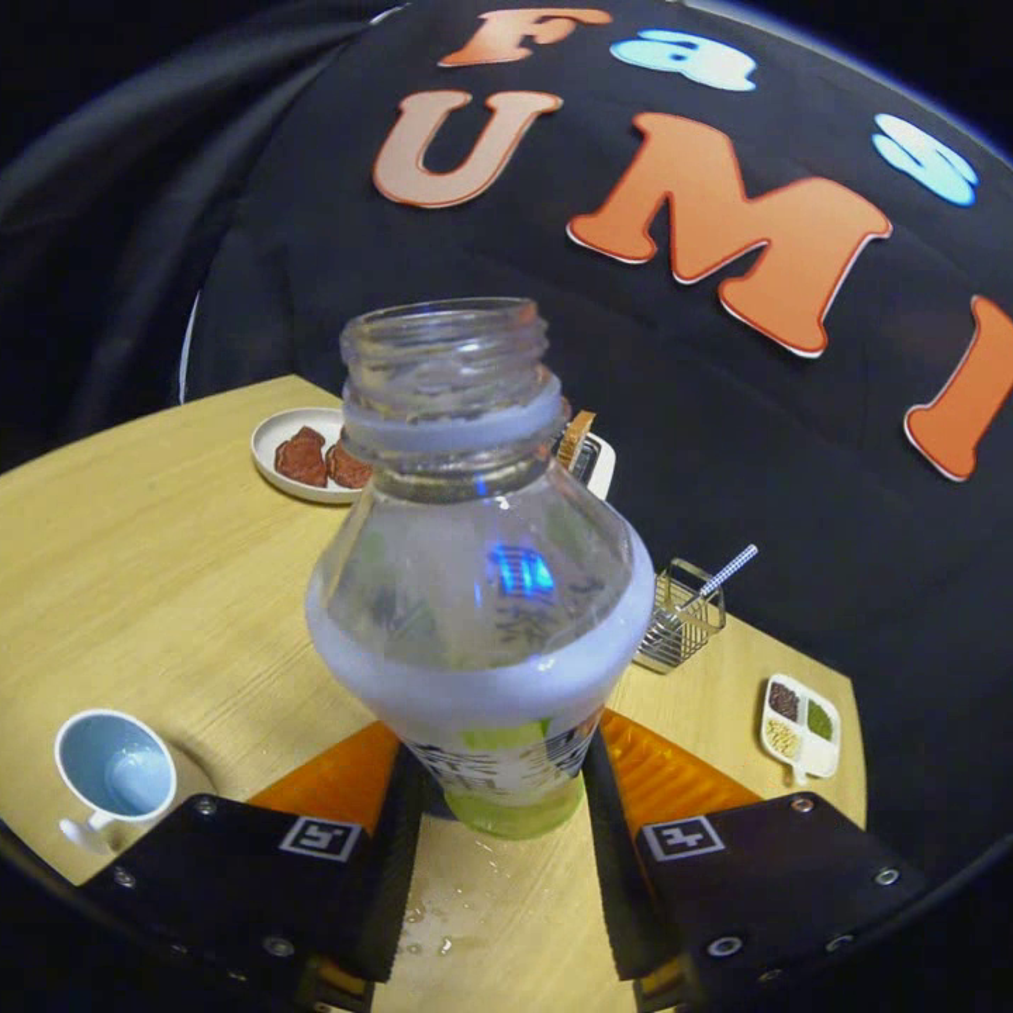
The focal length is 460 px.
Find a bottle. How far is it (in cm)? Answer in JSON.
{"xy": [480, 581], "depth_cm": 6.8}
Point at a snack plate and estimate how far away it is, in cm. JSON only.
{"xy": [280, 427], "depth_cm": 55.5}
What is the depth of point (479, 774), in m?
0.090
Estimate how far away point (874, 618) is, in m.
0.503
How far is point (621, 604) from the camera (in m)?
0.076
